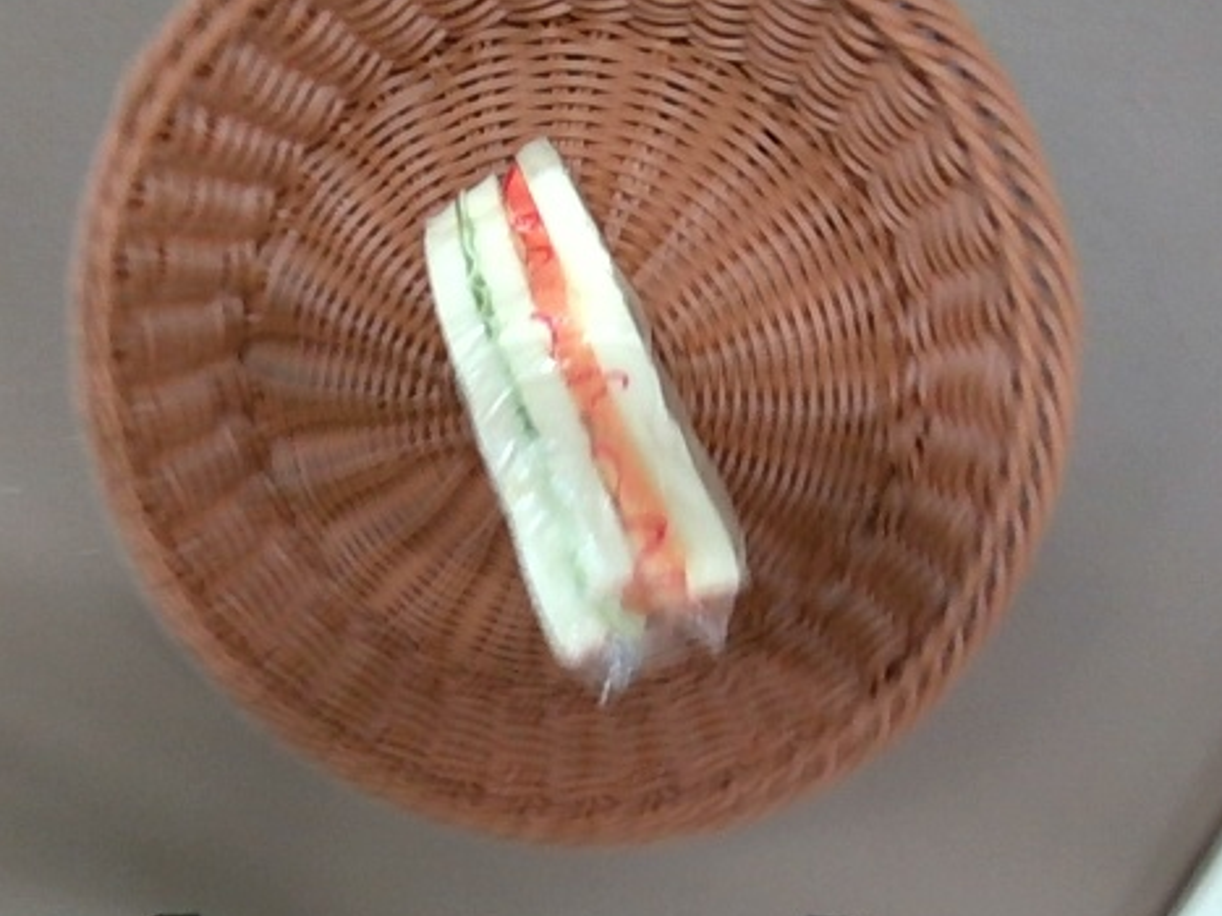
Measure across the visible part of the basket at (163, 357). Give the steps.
Actual size ≈ 29.0 cm
Opposite edges: (82, 404), (1071, 404)
Size in pixels = 1071 - 82 = 989 px
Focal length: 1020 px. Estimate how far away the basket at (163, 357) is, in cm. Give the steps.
Depth = focal length · actual size / size in pixels = 1020 · 29.0 / 989 = 29.9 cm
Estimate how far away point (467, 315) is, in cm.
28.1
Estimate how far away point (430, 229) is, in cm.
29.8
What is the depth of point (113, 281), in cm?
29.7
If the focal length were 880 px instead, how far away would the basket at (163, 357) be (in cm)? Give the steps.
Depth = focal length · actual size / size in pixels = 880 · 29.0 / 989 = 25.8 cm
